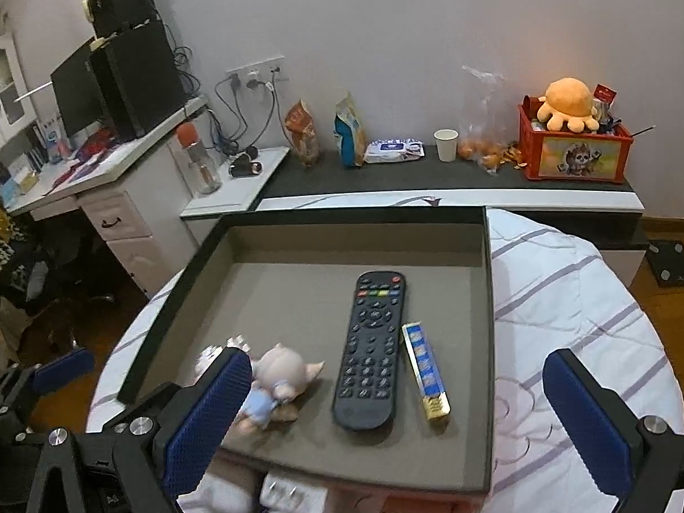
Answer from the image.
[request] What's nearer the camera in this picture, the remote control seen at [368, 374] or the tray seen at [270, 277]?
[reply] Should be the remote control.
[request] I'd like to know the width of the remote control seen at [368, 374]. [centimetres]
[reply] 4.1 centimetres or so.
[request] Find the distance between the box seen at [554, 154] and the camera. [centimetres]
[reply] Maybe 89.2 centimetres.
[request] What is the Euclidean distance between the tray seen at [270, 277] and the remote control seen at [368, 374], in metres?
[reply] It comes to 0.168 metres.
